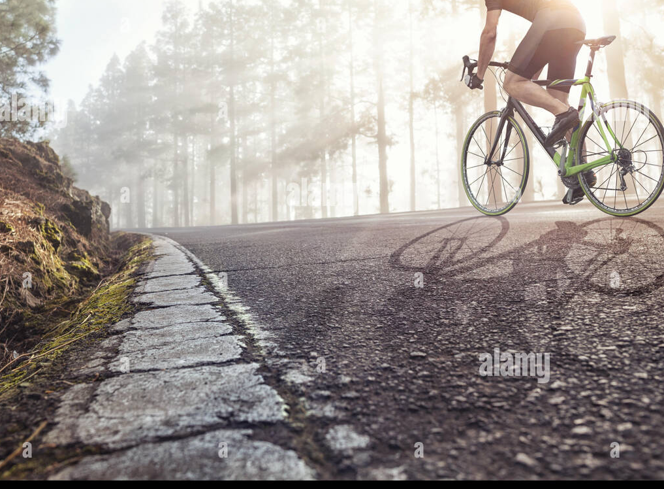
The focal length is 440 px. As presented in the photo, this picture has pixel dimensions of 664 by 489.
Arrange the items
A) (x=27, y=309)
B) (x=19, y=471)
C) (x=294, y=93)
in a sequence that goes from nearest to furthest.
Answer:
(x=19, y=471), (x=27, y=309), (x=294, y=93)

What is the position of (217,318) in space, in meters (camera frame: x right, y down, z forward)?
(-0.55, 0.35, 2.13)

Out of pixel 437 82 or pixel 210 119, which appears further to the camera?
pixel 210 119

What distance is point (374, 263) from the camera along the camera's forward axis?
3267 mm

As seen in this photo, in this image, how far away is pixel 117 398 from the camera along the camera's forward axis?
1.30 metres

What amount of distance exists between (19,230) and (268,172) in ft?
104

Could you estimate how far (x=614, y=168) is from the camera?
12.5 ft

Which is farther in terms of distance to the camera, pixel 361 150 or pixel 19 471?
pixel 361 150

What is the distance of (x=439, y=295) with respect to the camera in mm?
2280

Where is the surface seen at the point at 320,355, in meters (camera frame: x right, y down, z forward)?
(-0.04, 0.39, 1.57)

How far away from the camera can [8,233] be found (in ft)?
12.4

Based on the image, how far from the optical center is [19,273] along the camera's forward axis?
11.0ft

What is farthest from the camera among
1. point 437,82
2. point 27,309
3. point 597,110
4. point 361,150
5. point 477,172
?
point 361,150

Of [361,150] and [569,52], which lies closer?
[569,52]

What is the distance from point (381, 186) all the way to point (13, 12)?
17.1 meters

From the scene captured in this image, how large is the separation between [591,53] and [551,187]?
2011 inches

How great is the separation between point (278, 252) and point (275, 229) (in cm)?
366

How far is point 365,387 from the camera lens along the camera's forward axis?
131 centimetres

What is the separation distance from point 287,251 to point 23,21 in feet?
53.0

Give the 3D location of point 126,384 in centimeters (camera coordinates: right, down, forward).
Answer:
(-65, 44, 140)

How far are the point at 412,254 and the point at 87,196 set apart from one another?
6.35 metres

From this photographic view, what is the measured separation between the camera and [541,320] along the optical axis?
1.77m

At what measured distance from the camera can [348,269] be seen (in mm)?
3160
